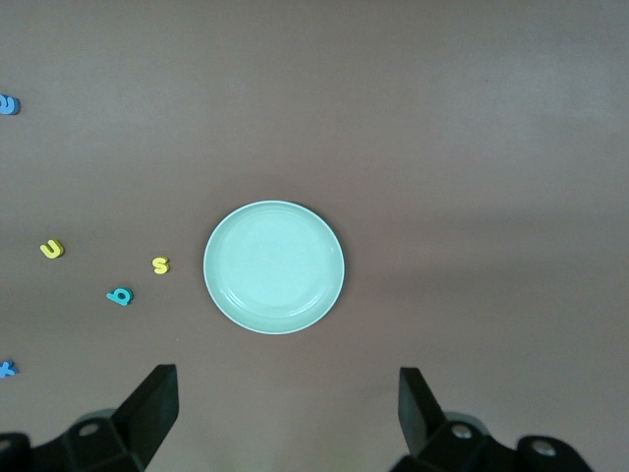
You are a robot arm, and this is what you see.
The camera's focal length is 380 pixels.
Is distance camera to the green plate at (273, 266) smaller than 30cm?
No.
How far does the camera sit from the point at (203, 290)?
56.6cm.
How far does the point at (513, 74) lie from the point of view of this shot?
50.1cm.
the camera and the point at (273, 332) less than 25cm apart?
No.
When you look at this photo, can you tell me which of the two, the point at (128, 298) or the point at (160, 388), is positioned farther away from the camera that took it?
The point at (128, 298).
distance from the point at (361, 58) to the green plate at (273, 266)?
30.7cm.
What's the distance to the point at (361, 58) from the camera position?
49.3cm.
